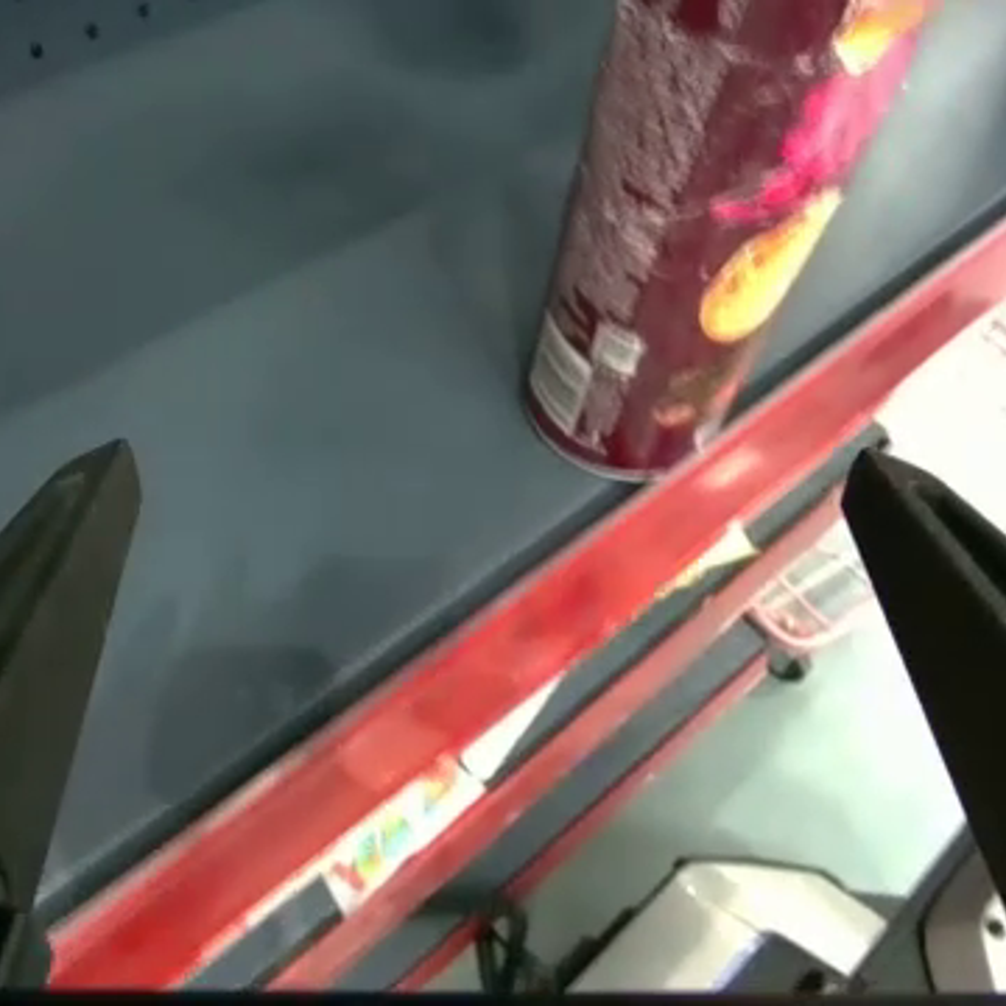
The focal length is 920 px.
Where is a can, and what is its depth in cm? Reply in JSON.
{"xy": [750, 85], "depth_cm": 18.8}
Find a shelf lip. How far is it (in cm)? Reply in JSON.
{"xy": [155, 926], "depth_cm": 23.1}
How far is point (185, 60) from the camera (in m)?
0.395
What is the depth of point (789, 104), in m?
0.191
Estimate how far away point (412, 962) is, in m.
0.946
